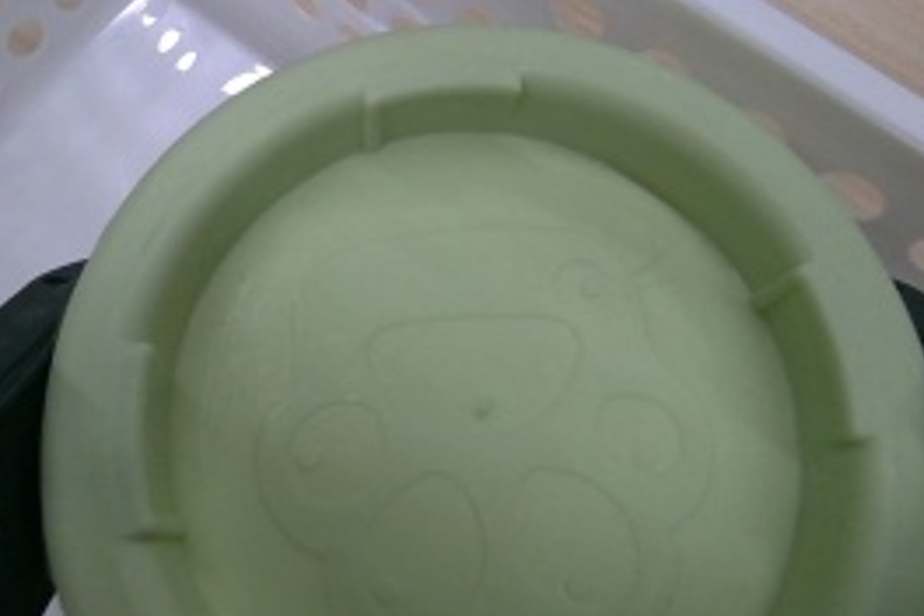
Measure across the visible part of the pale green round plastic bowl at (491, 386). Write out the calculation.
Real span ≈ 7.7 cm
Edges: (61, 343), (915, 343)
Apparent span = 915 - 61 = 854 px
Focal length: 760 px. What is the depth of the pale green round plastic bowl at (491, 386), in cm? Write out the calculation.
Depth = focal length · real span / apparent span = 760 · 7.7 / 854 = 6.9 cm
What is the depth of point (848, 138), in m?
0.09
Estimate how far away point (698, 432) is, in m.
0.07
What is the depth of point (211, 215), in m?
0.07
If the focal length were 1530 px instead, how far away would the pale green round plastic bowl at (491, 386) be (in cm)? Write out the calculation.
Depth = focal length · real span / apparent span = 1530 · 7.7 / 854 = 13.8 cm
